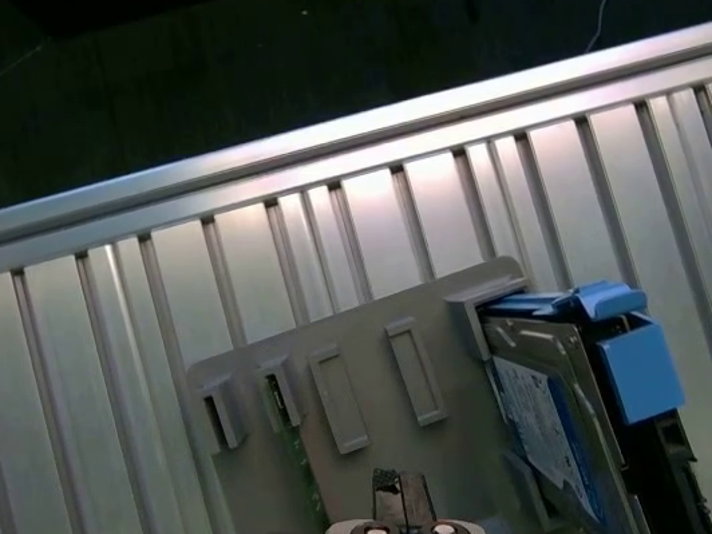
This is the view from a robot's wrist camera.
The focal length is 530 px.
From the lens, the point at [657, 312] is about 13 inches away.
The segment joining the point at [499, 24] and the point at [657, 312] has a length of 40 inches.
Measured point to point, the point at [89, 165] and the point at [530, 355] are 46 inches apart.
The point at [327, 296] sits 13 inches from the camera.
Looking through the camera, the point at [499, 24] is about 46 inches away.
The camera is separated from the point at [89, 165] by 45 inches.
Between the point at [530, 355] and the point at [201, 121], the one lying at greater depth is the point at [201, 121].
